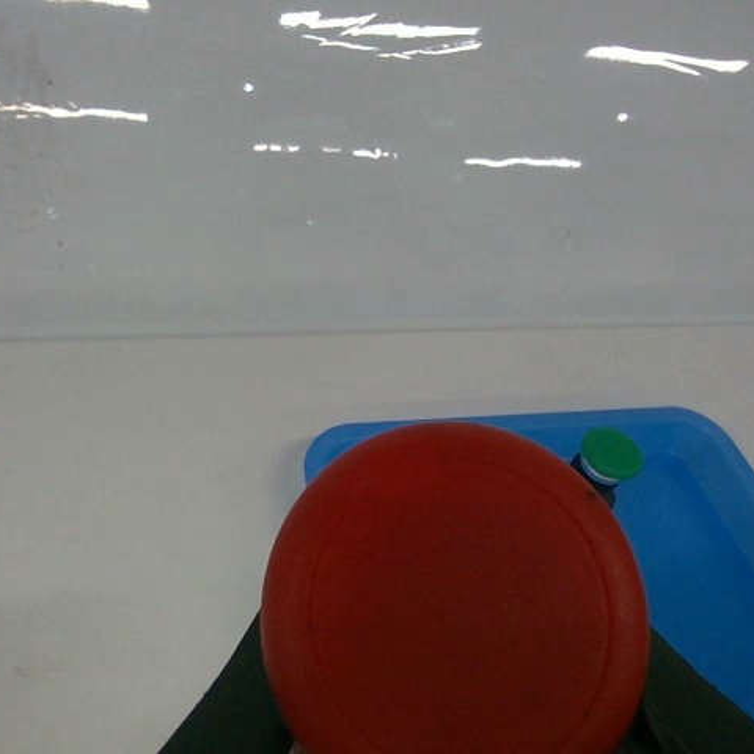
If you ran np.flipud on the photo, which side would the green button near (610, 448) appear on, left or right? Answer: Right.
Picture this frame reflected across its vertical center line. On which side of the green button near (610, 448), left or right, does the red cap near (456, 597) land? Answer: Right.
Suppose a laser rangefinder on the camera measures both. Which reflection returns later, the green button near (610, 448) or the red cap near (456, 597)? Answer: The green button.
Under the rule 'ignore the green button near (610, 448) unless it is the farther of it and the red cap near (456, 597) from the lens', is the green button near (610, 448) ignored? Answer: No.
